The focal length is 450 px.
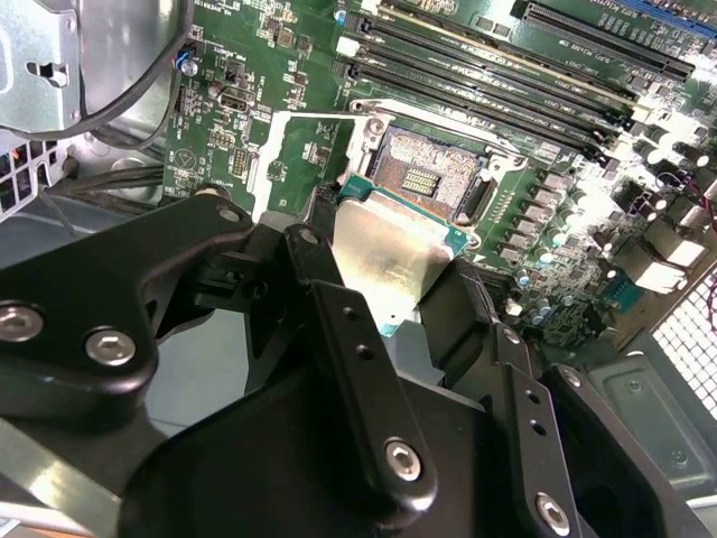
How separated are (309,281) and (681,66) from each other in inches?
8.73

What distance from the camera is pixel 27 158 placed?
0.758 feet

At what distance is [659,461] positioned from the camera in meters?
0.22

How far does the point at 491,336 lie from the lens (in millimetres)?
121

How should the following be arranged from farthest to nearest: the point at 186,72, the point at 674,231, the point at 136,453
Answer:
the point at 674,231
the point at 186,72
the point at 136,453

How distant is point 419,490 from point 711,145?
27.4 centimetres

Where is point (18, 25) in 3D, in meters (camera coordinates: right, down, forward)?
(-0.109, -0.077, 0.141)

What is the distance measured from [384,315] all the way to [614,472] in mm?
85

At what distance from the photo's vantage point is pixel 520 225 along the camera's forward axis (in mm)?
265

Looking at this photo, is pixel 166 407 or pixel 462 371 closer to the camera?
pixel 462 371

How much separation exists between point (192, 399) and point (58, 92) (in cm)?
13.3

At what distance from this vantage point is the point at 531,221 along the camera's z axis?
10.38 inches

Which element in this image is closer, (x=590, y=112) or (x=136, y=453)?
(x=136, y=453)

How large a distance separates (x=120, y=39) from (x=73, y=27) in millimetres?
89

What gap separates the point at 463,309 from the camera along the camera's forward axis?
5.31 inches

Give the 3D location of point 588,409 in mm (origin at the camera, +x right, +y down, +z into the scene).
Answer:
(54, 34, 103)

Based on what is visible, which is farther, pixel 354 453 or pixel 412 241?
pixel 412 241

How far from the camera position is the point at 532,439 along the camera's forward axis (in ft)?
0.27

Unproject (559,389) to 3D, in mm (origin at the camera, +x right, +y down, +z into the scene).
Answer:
(50, 31, 109)

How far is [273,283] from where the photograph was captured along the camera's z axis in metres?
0.11

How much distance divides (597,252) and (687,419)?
0.10 m

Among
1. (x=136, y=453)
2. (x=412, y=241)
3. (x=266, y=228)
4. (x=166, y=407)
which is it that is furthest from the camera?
(x=166, y=407)

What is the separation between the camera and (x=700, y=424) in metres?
0.23
